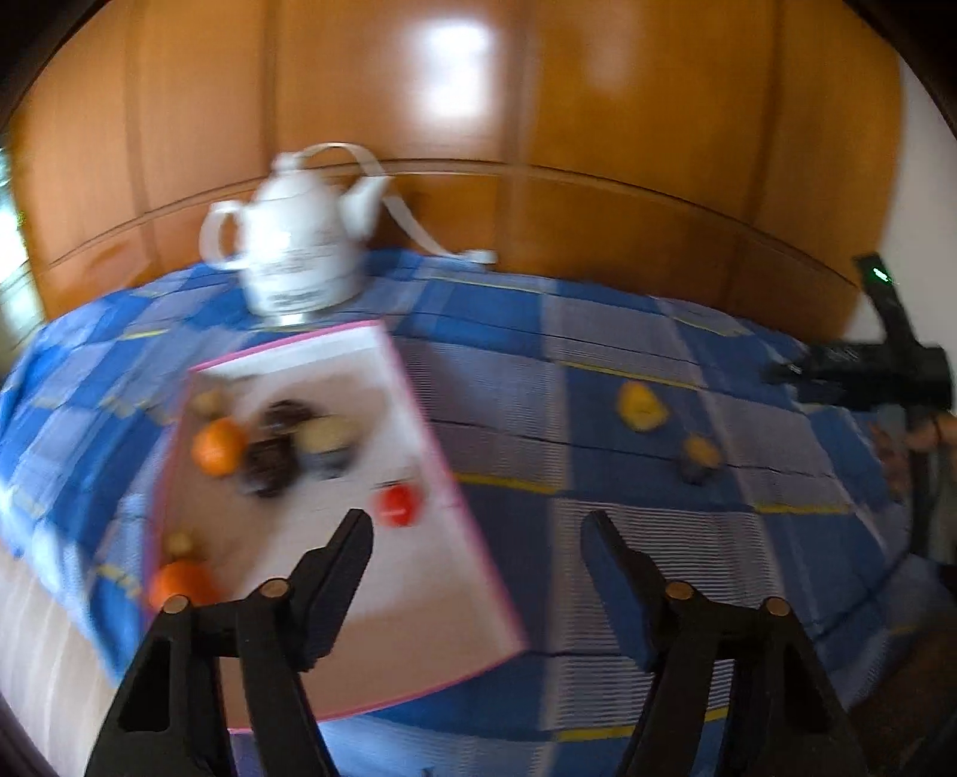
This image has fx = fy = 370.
Prompt: How far do you reckon the red tomato seen at (397, 505) is from the white kettle seen at (293, 251)?
[a] 617 millimeters [b] 298 millimeters
Response: [b] 298 millimeters

Prompt: Give me the width of the red tomato, please.
[a] 26 millimeters [b] 13 millimeters [c] 7 millimeters
Response: [a] 26 millimeters

Prompt: In this picture, how far from the camera is the smaller fruit?
[a] 77 millimeters [b] 43 millimeters [c] 242 millimeters [d] 136 millimeters
Response: [c] 242 millimeters

Prompt: distance the blue checked cloth seen at (583, 468) and the smaller fruit seen at (700, 457)
[a] 200 millimeters [b] 21 millimeters [c] 94 millimeters [d] 45 millimeters
Response: [c] 94 millimeters

Prompt: Ranking the pink-rimmed tray and the white kettle by distance from the camera, which comes out farther?
[a] the pink-rimmed tray [b] the white kettle
Response: [b] the white kettle

